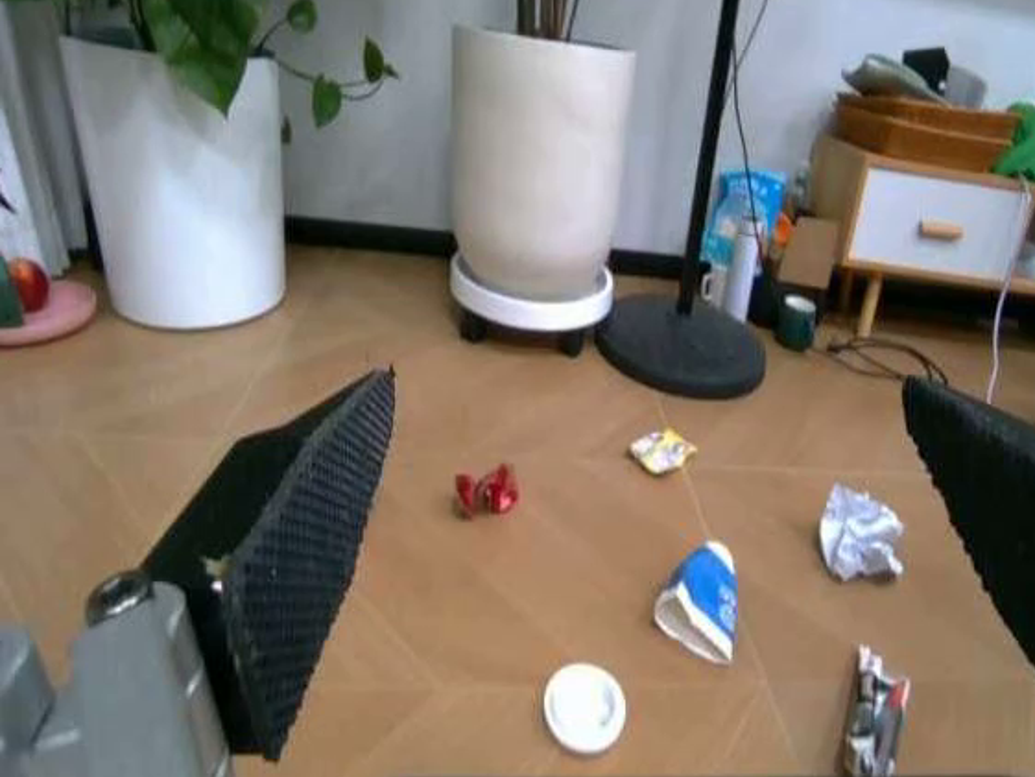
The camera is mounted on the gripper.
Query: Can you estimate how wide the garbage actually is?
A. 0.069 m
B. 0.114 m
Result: B
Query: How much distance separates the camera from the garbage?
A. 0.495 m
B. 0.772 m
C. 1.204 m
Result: B
